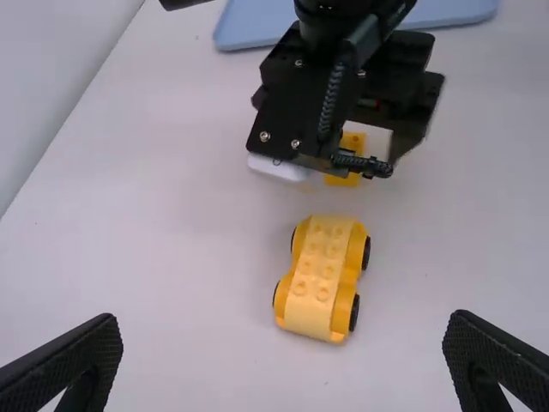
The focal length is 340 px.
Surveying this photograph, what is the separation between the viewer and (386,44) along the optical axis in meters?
0.213

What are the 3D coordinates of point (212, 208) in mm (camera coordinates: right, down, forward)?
(-70, -1, 338)

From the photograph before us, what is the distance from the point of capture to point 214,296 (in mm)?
285

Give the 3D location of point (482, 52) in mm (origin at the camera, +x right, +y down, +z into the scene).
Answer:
(229, -178, 378)

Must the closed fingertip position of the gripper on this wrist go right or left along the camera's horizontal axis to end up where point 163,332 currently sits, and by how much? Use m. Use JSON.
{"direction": "left", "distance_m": 0.099}

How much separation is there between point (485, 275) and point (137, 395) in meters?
0.279

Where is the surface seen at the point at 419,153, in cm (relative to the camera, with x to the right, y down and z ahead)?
(13.3, -5.4, 32.1)

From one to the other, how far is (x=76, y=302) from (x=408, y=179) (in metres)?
0.330

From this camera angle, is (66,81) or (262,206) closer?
(262,206)

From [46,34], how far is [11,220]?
0.895 ft

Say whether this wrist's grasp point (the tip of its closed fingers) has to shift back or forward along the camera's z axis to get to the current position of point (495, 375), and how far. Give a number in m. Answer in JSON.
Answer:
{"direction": "back", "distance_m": 0.022}

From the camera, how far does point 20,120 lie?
43.7cm

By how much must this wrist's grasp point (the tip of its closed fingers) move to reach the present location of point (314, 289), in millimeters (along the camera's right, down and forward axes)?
(22, 21, 136)

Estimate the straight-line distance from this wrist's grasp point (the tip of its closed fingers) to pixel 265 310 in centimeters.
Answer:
18.2

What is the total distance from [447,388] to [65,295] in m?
0.333

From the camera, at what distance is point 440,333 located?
0.770ft

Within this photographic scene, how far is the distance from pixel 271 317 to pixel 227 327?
37 mm

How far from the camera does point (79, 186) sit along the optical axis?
1.308ft

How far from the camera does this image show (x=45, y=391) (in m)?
0.066

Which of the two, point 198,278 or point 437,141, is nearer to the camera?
point 198,278

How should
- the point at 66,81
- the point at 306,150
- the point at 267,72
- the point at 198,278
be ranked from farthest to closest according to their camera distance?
the point at 66,81
the point at 198,278
the point at 267,72
the point at 306,150

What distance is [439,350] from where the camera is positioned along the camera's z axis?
229 millimetres

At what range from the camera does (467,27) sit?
407 mm

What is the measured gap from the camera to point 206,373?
25.2 centimetres

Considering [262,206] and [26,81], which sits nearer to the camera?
[262,206]

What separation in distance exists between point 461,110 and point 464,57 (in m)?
0.088

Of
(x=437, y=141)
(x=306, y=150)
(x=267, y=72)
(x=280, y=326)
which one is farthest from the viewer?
(x=437, y=141)
